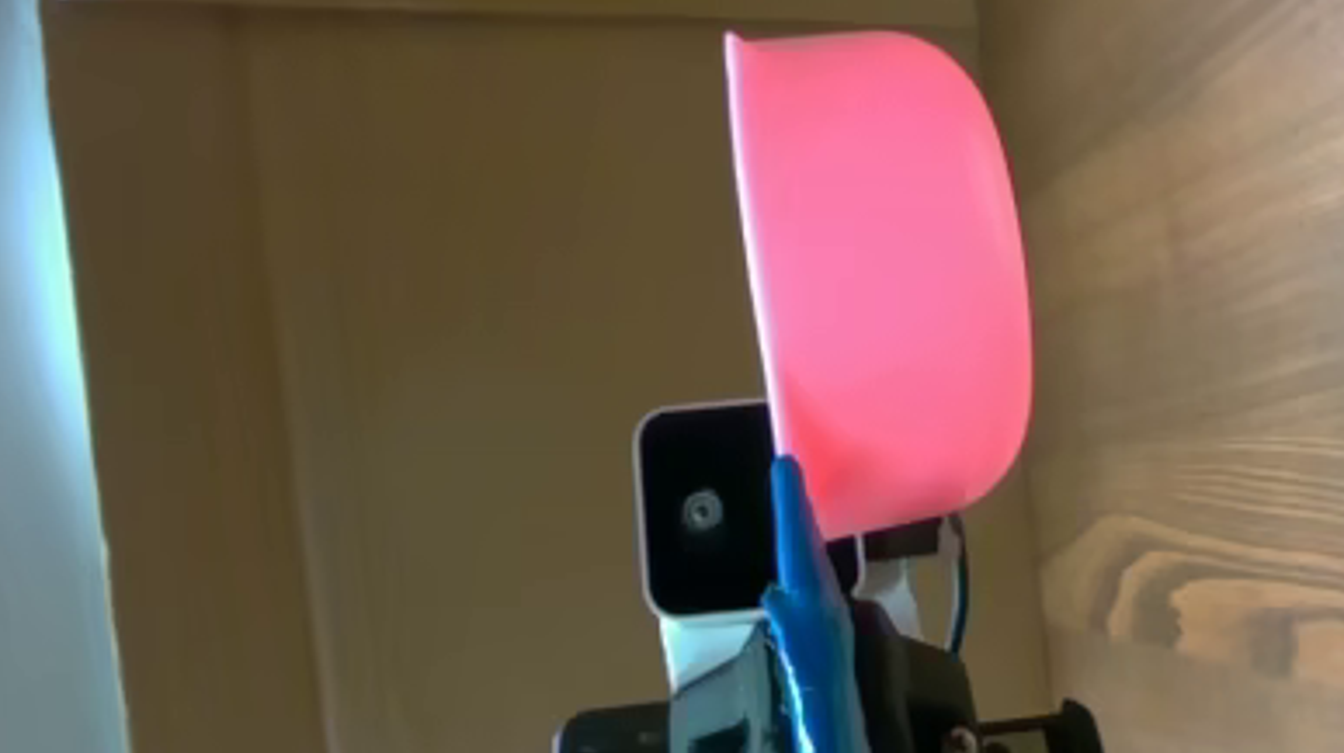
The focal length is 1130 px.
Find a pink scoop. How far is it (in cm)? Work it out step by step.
Position in the image: (866, 144)
Edges: (853, 36), (922, 516)
Size in the image = √((922 - 853)² + (516 - 36)²) = 485 px
True size ≈ 6.0 cm
Depth = focal length × true size / size in the image = 1130 × 6.0 / 485 = 14.0 cm
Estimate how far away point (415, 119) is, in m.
0.893
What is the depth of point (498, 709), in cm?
90.2
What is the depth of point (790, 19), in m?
0.973
